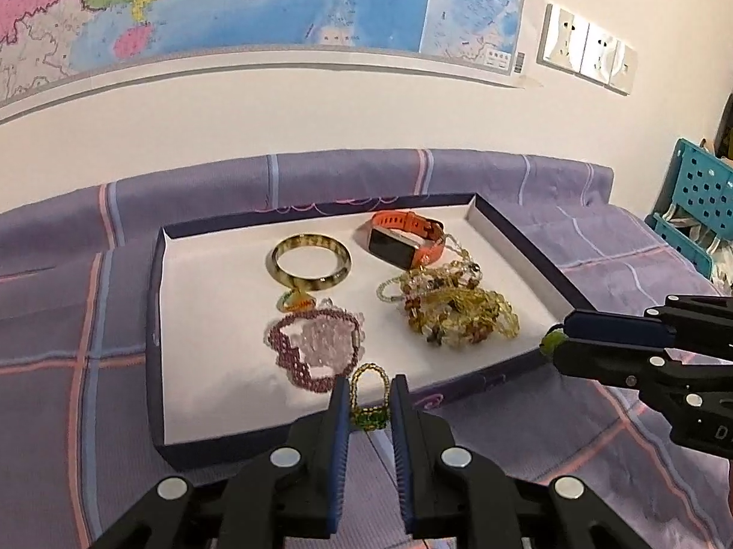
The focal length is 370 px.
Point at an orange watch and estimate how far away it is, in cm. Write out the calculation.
Position in the image: (386, 242)
Endpoints: (371, 228), (442, 252)
Apparent span = √((442 − 371)² + (252 − 228)²) = 75 px
Real span ≈ 6.1 cm
Depth = focal length × real span ÷ apparent span = 370 × 6.1 ÷ 75 = 30.1 cm
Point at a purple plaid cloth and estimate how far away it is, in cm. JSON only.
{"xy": [56, 354], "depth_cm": 18.2}
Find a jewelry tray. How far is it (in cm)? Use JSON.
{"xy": [222, 400], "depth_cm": 19.0}
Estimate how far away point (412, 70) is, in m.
0.337
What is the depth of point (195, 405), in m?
0.184
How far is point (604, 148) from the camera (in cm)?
52.1
